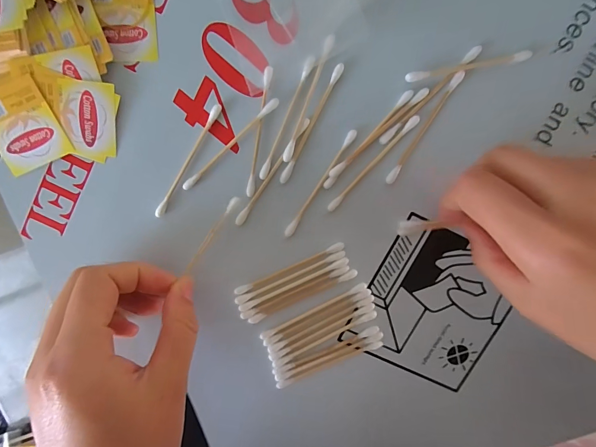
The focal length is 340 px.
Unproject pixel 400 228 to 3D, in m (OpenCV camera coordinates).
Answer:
(0.061, 0.003, 0.212)

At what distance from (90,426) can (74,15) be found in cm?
19.4

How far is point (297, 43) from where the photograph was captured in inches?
7.38

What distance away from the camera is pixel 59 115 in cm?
17.2

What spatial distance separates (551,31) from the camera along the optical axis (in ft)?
0.675

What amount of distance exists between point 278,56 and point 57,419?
0.655 ft

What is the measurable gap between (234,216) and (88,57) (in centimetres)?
11.3

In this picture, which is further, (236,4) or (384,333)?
(384,333)

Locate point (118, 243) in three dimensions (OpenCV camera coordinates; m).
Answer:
(-0.107, 0.012, 0.193)

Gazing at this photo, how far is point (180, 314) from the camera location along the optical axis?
17.2cm

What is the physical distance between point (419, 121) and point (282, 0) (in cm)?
10.0

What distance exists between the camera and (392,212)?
20.9 centimetres

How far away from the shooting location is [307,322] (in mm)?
214

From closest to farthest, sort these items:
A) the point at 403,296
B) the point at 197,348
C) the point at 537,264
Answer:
the point at 537,264 < the point at 403,296 < the point at 197,348

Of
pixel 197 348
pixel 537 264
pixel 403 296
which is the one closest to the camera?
pixel 537 264

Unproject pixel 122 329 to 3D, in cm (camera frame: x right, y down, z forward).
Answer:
(-10.2, 6.1, 18.8)

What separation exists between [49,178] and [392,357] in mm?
234

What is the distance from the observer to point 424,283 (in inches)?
8.72

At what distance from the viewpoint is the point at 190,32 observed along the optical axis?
180 millimetres

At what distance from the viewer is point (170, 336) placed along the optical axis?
165mm

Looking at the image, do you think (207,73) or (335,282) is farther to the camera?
(335,282)

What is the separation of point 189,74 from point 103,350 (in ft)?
0.478

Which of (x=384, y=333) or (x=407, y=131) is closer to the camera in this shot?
(x=407, y=131)
